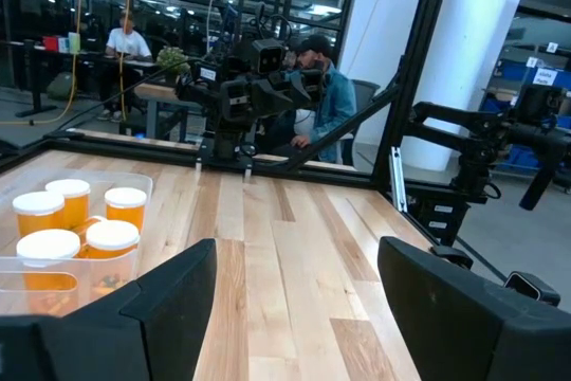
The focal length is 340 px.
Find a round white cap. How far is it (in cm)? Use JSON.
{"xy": [123, 197], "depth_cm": 34.4}
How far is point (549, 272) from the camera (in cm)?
214.6
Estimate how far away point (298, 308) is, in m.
0.37
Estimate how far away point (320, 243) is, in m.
0.52
